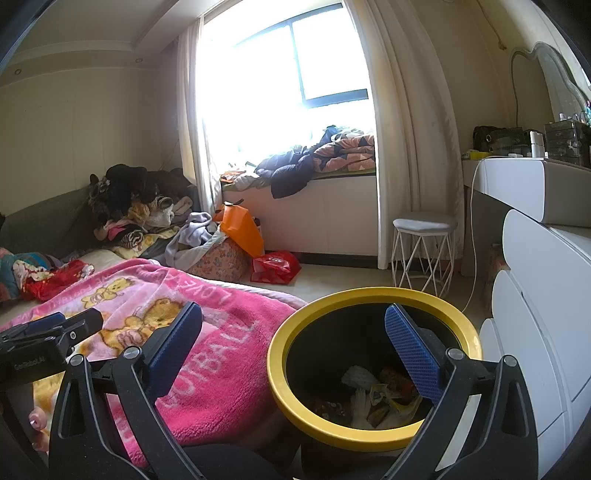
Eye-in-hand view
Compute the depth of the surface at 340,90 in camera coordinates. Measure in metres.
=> 1.81
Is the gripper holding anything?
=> No, there is nothing between its open jaws on the left and right.
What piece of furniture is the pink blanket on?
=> On the bed.
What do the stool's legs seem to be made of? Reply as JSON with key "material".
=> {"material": "metal"}
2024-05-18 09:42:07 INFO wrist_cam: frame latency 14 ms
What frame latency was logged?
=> The logged frame latency was 14 ms.
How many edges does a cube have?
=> A cube has 12 edges.
